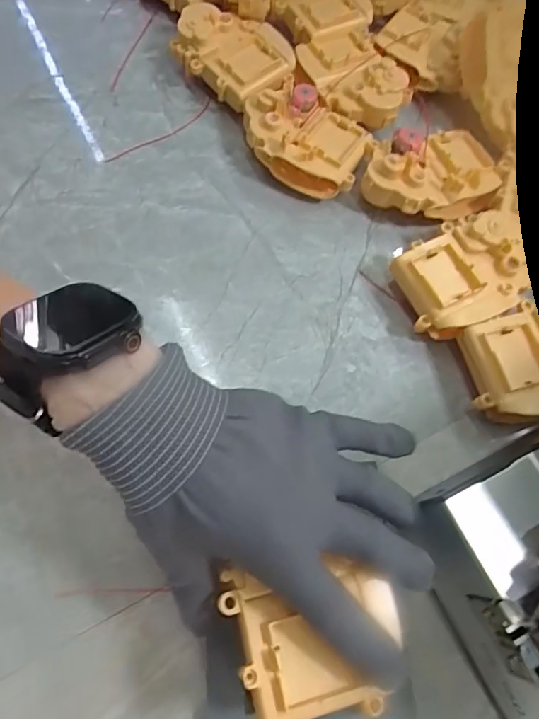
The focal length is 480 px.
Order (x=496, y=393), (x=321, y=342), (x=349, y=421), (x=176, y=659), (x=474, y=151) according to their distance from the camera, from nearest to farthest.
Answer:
1. (x=349, y=421)
2. (x=176, y=659)
3. (x=496, y=393)
4. (x=321, y=342)
5. (x=474, y=151)

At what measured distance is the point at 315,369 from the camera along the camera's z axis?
0.327m

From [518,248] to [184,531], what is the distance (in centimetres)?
28.8

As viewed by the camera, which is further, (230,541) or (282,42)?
(282,42)

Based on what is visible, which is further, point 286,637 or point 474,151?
point 474,151

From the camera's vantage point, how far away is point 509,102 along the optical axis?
380 millimetres

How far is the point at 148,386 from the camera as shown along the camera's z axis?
0.188m

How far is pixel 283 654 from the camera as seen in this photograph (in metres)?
0.202

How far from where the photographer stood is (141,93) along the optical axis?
40.8 cm

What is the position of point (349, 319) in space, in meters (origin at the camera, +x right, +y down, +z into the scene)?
(0.057, -0.028, 0.343)

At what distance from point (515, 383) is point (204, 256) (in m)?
0.226

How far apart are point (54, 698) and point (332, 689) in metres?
0.154

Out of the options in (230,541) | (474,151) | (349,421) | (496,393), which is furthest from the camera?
(474,151)

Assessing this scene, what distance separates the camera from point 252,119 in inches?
14.48

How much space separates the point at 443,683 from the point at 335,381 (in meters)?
0.180

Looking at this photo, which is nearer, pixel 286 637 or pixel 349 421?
pixel 286 637

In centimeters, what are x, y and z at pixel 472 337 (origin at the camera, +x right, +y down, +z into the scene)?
(13.2, -1.4, 31.3)

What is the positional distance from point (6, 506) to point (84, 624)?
3.22 inches

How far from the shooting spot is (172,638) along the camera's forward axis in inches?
10.40

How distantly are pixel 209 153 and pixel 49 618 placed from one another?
0.341m

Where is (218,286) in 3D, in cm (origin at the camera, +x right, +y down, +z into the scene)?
(-3.6, -5.2, 34.6)

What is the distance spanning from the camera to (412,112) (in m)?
0.426

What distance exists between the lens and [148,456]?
0.185 metres
